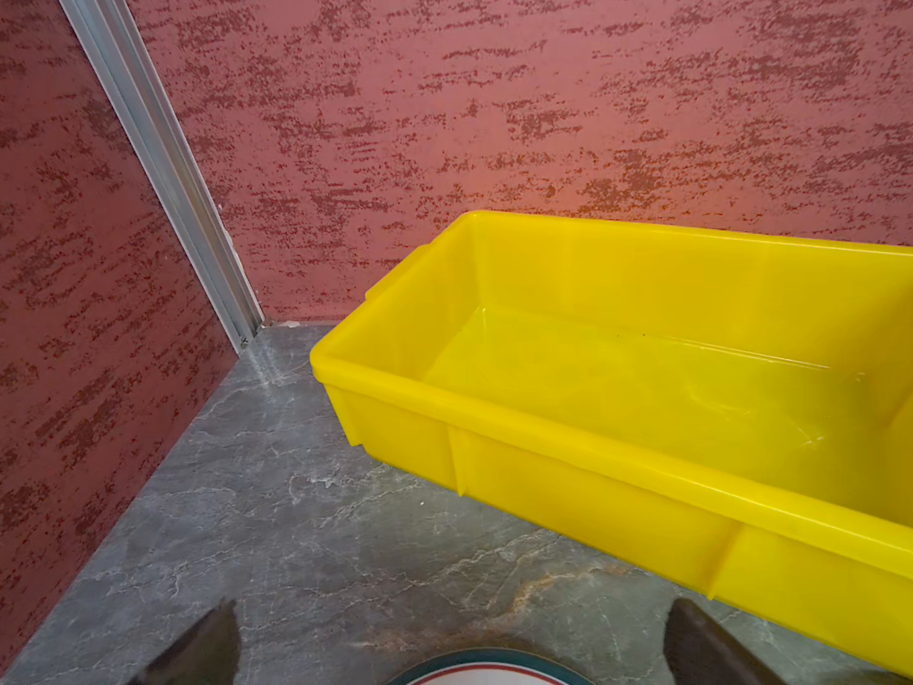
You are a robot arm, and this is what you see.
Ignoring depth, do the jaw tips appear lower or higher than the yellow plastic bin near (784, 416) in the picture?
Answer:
The jaw tips are lower in the picture.
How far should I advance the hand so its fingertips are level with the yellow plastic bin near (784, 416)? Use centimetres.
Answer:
Something like 20.6 cm.
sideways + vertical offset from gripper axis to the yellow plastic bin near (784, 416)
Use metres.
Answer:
Go 0.245 m right and 0.077 m down.
